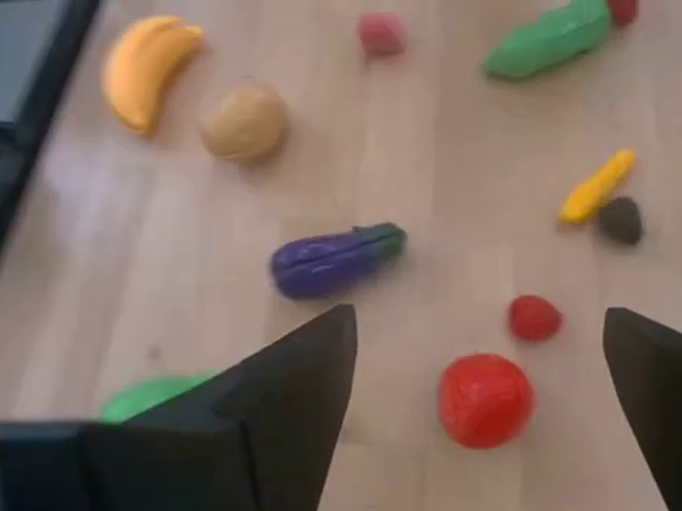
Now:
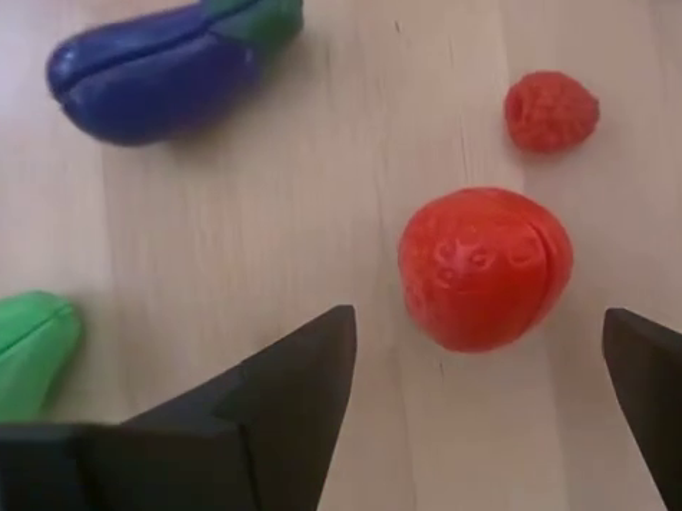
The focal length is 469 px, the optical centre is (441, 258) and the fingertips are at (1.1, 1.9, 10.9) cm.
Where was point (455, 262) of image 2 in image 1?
[470, 392]
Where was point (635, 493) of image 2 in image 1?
out of view
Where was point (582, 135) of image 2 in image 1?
[549, 333]
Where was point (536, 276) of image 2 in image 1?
[513, 405]
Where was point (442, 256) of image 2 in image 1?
[464, 388]
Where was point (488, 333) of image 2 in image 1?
[484, 434]
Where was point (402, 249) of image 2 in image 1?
[442, 381]
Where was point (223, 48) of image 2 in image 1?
[360, 257]
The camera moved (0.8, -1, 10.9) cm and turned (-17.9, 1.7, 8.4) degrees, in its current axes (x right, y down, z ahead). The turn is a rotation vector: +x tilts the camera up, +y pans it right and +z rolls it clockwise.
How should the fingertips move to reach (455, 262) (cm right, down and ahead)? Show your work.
Same point in image 1: (470, 392)
Lens distortion: small, but the parallax is too slight for a reliable depth
Depth ≈ 11.2 cm
Right of the camera = (x - centre x) × depth / focal length = (455 - 441) × 11.2 / 469 = 0.3 cm
Down from the camera = (y - centre y) × depth / focal length = (262 - 258) × 11.2 / 469 = 0.1 cm
From the fingertips = (right, down, depth) - fingertips = (0.3, 0.1, 11.2) - (1.1, 1.9, 10.9) = (-0.8, -1.8, 0.3) cm
Between the fingers? maybe
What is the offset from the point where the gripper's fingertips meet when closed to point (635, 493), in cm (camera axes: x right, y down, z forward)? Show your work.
Same point in image 1: out of view, so can't triangulate
Depth ≈ 14.5 cm
Right of the camera = (x - centre x) × depth / focal length = (635 - 441) × 14.5 / 469 = 6.0 cm
Down from the camera = (y - centre y) × depth / focal length = (493 - 258) × 14.5 / 469 = 7.3 cm
From the fingertips = (right, down, depth) - fingertips = (6.0, 7.3, 14.5) - (1.1, 1.9, 10.9) = (4.9, 5.4, 3.6) cm
Between the fingers? no
